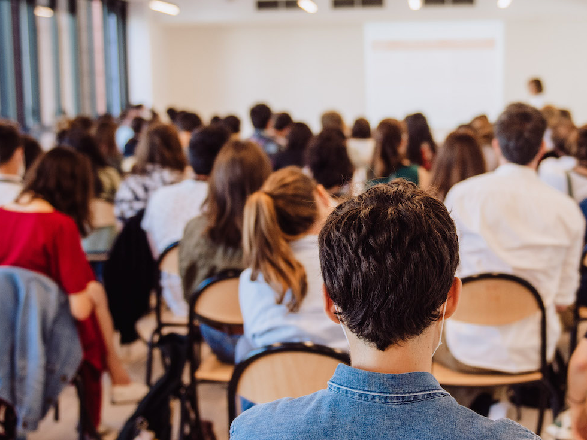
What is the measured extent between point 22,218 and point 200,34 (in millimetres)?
12796

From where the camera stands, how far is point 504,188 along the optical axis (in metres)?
2.72

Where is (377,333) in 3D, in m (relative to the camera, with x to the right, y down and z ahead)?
(0.11, 0.14, 1.00)

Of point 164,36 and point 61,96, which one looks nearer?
point 61,96

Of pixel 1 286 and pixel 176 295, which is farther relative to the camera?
pixel 176 295

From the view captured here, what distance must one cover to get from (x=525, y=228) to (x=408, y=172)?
2.22m

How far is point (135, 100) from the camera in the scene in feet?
47.2

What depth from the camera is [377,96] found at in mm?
14774

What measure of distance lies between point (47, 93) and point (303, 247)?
10030mm

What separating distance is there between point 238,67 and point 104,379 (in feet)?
38.0

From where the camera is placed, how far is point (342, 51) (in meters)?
14.9

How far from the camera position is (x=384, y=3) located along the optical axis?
45.4 ft

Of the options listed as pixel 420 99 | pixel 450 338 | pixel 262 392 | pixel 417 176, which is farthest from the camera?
pixel 420 99

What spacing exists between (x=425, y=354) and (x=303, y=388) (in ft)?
3.28

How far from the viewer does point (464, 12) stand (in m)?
13.8

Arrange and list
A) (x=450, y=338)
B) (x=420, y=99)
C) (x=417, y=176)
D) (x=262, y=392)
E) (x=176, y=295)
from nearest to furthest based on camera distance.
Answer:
(x=262, y=392) → (x=450, y=338) → (x=176, y=295) → (x=417, y=176) → (x=420, y=99)

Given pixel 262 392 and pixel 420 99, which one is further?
pixel 420 99

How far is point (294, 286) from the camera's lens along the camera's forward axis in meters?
2.31

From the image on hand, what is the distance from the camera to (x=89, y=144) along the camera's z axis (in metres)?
5.02

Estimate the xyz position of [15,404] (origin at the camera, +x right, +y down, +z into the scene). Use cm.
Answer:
(-97, 66, 295)

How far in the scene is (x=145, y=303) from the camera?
3848mm

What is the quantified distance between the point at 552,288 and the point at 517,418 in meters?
0.77

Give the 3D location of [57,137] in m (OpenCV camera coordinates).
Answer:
(-1.83, -0.65, 6.48)
